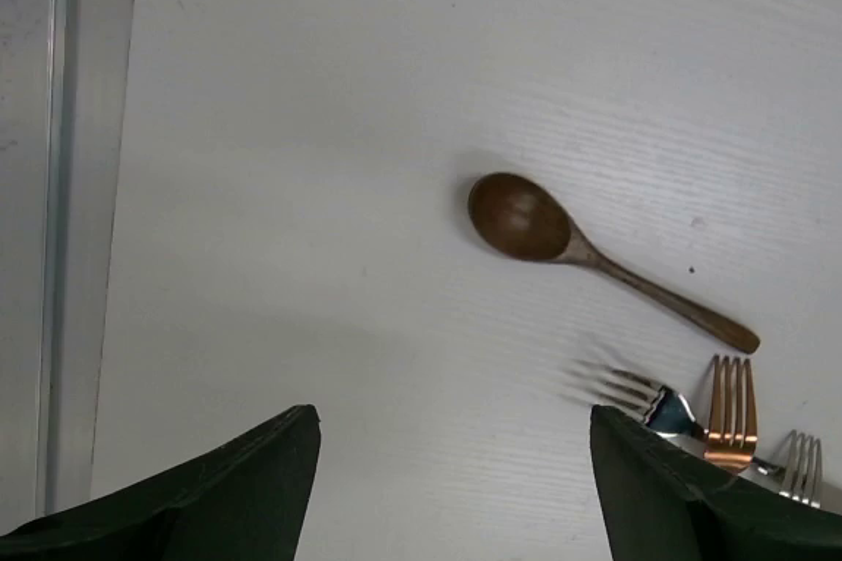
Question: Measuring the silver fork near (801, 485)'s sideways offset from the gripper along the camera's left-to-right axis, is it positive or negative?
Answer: positive

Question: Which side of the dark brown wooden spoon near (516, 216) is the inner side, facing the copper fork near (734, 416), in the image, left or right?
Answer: right

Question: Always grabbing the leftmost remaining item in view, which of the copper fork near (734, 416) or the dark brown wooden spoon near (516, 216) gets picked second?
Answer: the copper fork

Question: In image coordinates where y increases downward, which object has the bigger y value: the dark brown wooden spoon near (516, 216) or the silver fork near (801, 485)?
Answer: the silver fork

